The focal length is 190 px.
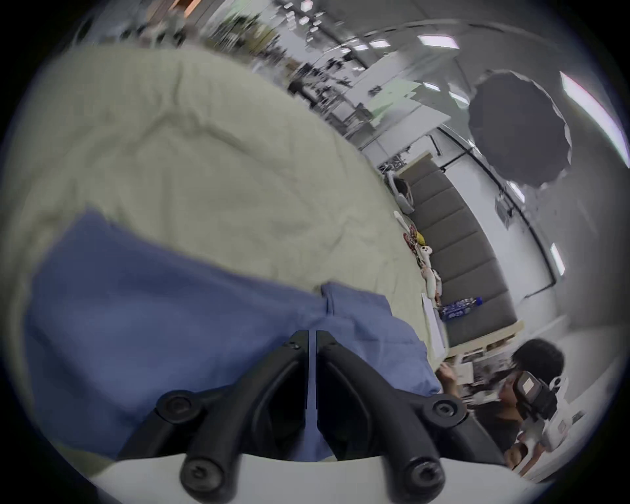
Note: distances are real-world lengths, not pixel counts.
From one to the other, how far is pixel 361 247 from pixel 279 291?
21.4 centimetres

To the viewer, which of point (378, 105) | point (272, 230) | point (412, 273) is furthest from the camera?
point (378, 105)

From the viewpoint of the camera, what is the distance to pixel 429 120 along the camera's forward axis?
6.745 ft

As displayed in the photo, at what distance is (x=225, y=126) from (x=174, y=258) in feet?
0.720

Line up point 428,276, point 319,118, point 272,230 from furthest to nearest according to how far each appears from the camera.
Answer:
point 319,118 → point 428,276 → point 272,230

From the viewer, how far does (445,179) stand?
88.4 cm

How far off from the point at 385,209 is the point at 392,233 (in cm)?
13.5

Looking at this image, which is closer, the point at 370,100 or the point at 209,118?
the point at 209,118

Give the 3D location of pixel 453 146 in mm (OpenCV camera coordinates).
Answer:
(6147, -4706, 5834)

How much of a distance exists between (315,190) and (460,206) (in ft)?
3.051

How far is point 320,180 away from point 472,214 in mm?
904

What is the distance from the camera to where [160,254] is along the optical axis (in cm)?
9.6

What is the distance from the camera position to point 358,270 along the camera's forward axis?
28.0cm

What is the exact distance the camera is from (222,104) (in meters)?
0.236

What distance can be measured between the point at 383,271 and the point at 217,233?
313mm

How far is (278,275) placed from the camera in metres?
0.166

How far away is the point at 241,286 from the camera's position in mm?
134

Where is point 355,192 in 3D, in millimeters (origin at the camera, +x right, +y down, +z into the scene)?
(106, -157, 463)

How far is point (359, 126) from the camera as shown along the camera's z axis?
3484 millimetres

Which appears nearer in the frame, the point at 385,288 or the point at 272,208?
the point at 272,208

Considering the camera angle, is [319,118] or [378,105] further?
[378,105]

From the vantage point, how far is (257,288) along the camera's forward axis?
0.466ft

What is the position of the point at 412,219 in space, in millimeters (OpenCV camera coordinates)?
(576, -197, 989)
